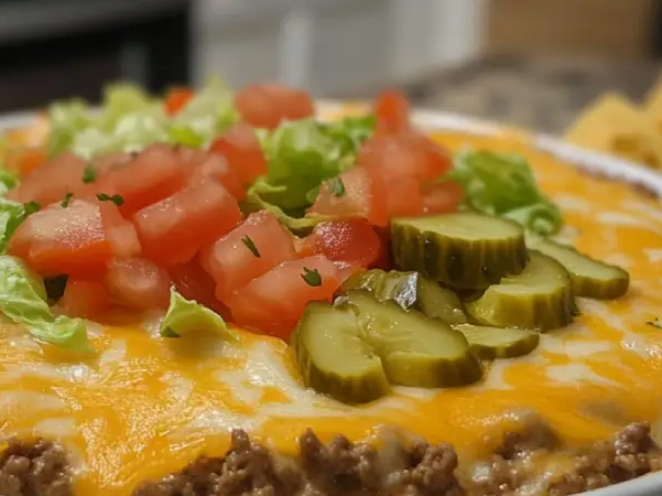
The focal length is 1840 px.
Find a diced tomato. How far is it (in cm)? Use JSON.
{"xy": [284, 295], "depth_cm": 36.7}
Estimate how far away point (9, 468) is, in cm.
32.6
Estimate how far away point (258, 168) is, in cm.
42.5
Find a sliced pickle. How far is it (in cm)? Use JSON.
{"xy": [413, 344], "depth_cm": 35.6}
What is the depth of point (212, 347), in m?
0.357
